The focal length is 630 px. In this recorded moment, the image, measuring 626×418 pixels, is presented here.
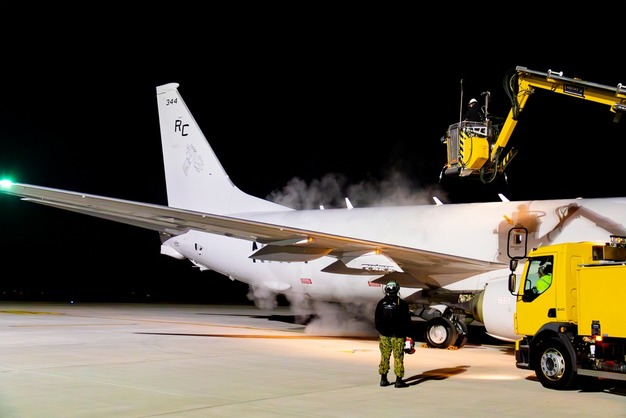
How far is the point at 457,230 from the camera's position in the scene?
15.4m

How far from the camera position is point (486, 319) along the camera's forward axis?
11.4 m

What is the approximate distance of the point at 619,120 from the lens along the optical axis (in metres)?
10.6

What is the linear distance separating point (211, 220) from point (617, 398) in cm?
865

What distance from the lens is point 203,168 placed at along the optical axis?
2164 cm

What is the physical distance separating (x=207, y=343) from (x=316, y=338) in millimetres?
3236

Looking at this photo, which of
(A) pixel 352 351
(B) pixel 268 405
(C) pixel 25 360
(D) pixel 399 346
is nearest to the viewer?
(B) pixel 268 405

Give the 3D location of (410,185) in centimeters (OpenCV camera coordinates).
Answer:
(317, -77, 2053)

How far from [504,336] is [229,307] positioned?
81.9 feet

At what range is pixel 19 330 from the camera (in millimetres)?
16516

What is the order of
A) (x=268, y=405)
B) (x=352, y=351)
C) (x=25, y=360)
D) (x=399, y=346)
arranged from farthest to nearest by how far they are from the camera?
(x=352, y=351) → (x=25, y=360) → (x=399, y=346) → (x=268, y=405)

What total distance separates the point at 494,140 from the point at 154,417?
28.6ft

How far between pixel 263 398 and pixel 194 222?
751cm

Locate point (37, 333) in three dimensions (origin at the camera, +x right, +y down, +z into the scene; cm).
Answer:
(-687, 310, 1586)

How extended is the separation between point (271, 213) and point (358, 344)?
673 centimetres

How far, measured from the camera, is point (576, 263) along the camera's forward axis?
877 centimetres

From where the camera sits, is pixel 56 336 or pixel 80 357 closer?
pixel 80 357

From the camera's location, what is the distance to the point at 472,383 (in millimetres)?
9172

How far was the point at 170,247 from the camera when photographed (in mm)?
21234

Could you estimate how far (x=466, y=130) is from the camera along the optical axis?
1226 cm

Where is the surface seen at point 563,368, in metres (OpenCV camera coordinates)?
(3.34, 2.12, 8.46)

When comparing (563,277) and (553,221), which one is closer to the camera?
(563,277)

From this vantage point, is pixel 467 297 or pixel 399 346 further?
pixel 467 297
